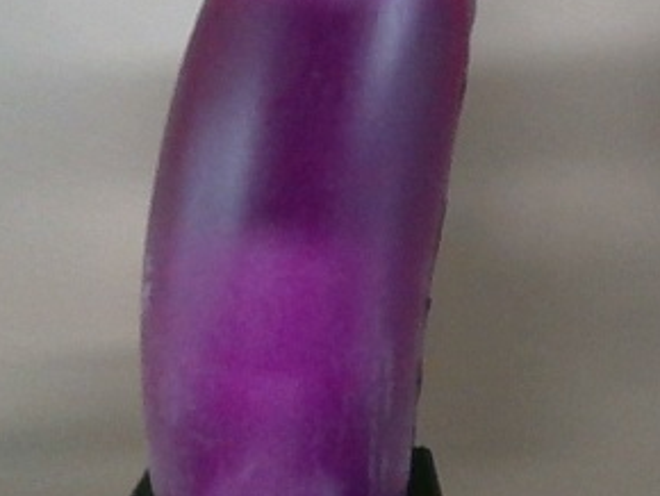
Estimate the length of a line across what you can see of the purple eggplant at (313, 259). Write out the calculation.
Actual size ≈ 3.6 cm
Opposite edges: (149, 239), (431, 275)
Apparent size = √((431 − 149)² + (275 − 239)²) = 284 px
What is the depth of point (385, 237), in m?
0.104
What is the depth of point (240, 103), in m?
0.100
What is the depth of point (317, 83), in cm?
9.8
